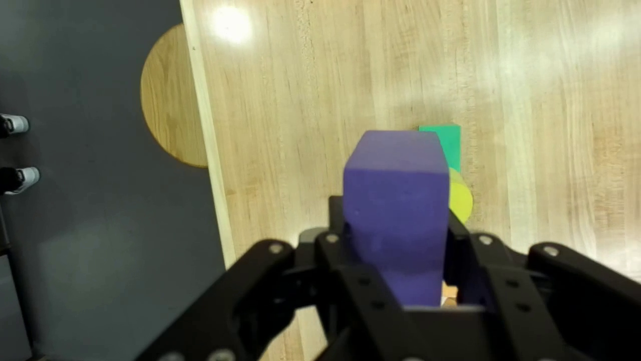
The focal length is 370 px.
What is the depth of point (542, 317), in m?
0.083
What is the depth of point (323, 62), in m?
0.433
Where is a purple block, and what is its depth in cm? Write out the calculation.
Location: (397, 173)
Opposite edges: (344, 216), (447, 219)
Span in the image = √((447 − 344)² + (219 − 216)²) = 103 px
Real span ≈ 3.7 cm
Depth = focal length × real span / span in the image = 370 × 3.7 / 103 = 13.3 cm
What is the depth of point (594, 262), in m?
0.114
